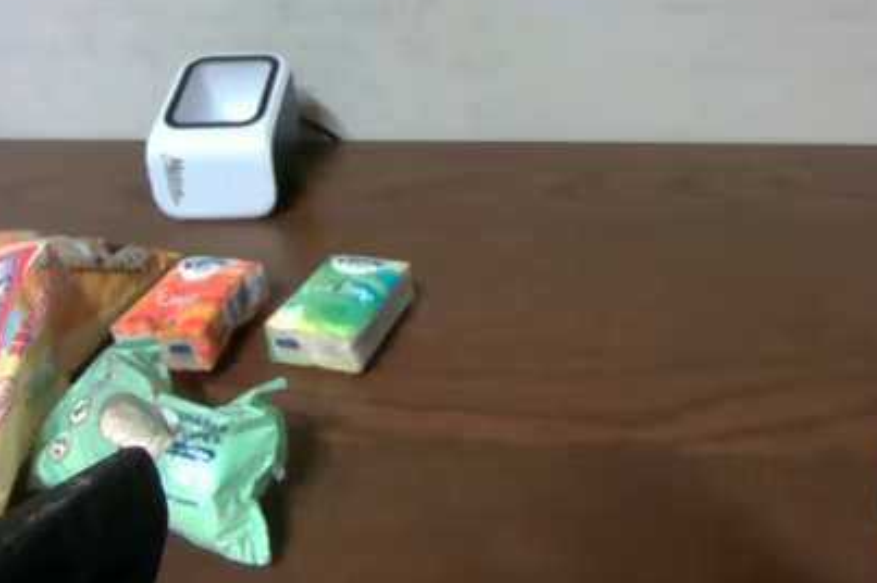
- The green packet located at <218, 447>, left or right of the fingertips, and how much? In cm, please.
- Left: 11.0 centimetres.
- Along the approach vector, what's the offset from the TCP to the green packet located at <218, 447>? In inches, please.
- Approx. 5.4 inches.
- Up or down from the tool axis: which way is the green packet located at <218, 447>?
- Down.
